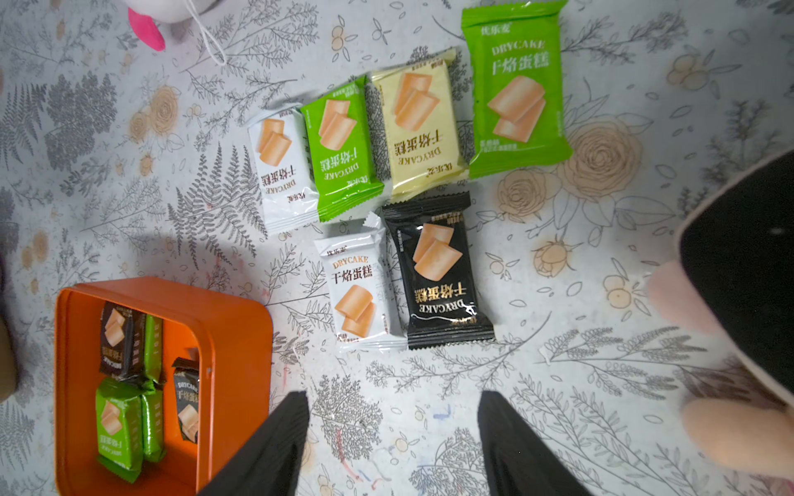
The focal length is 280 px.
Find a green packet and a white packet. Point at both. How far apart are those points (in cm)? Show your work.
Green packet: at (511, 33), depth ≈ 14.8 cm
White packet: at (290, 197), depth ≈ 20.7 cm
Difference in the image plane ≈ 15.6 cm
Depth difference = 20.7 - 14.8 = 5.9 cm
Straight-line distance = √(difference in the image plane² + depth difference²) = √(15.6² + 5.9²) = 16.7 cm
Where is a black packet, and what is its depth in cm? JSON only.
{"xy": [448, 319], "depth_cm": 16.7}
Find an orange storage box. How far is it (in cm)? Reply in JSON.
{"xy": [221, 324], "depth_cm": 19.5}
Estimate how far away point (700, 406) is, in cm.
13.2
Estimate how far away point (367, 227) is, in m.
0.190
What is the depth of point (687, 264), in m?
0.111
